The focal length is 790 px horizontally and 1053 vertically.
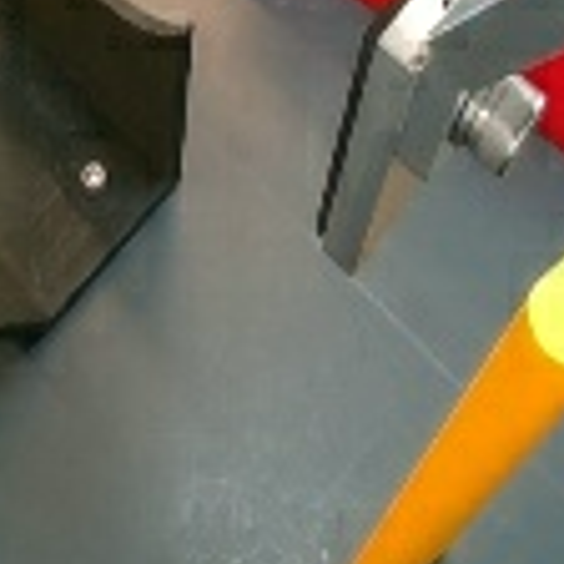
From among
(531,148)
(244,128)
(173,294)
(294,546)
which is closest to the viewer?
(294,546)

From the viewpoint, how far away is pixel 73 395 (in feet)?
0.97

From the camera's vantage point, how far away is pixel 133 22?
11.38 inches

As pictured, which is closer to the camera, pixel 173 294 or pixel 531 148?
pixel 173 294

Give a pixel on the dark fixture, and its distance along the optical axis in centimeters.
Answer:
[7, 143], 32.4 centimeters

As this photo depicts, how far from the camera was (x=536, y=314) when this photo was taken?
165 millimetres

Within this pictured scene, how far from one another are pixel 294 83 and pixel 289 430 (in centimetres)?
12.9

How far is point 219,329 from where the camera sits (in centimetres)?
31.9

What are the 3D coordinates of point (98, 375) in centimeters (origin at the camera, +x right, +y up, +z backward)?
(-7.1, -2.7, -30.2)

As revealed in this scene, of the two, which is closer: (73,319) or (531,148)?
(73,319)

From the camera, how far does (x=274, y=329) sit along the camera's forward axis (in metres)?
0.32

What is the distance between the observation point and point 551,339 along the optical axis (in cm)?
16.3

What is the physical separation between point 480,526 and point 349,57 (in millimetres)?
168

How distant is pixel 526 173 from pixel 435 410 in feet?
0.34

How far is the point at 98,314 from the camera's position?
311 millimetres

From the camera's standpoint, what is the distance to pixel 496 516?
31.2 cm

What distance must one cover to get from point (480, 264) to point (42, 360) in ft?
0.61

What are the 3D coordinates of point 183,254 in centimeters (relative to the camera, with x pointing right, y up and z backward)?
(-4.1, 0.9, -32.8)
